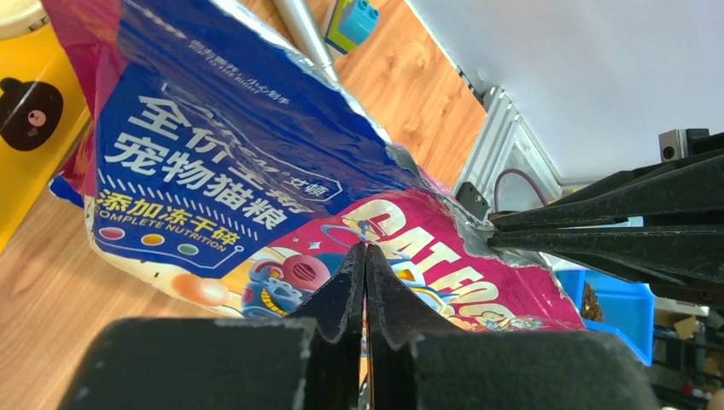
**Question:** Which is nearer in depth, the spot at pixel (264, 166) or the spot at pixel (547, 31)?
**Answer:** The spot at pixel (264, 166).

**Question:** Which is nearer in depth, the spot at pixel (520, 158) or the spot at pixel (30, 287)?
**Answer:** The spot at pixel (30, 287).

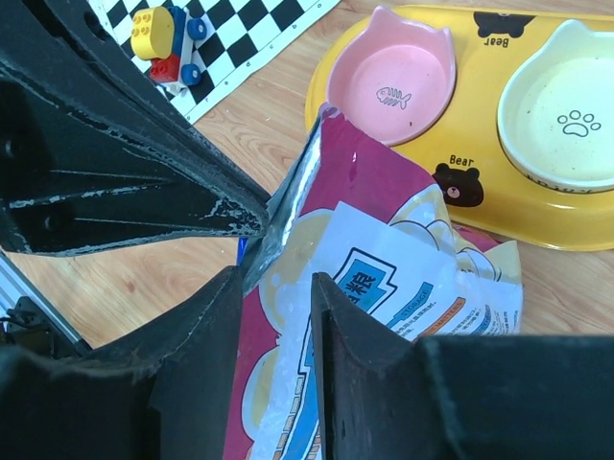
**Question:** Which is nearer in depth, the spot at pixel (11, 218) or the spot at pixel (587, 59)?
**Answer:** The spot at pixel (11, 218).

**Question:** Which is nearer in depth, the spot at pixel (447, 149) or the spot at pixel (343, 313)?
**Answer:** The spot at pixel (343, 313).

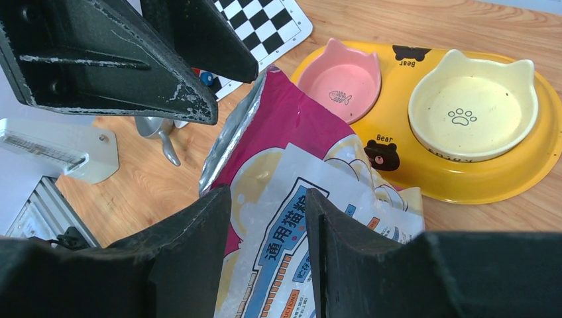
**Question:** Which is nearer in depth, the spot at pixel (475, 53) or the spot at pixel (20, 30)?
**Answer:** The spot at pixel (20, 30).

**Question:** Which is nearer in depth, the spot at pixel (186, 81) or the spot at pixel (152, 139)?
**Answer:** The spot at pixel (186, 81).

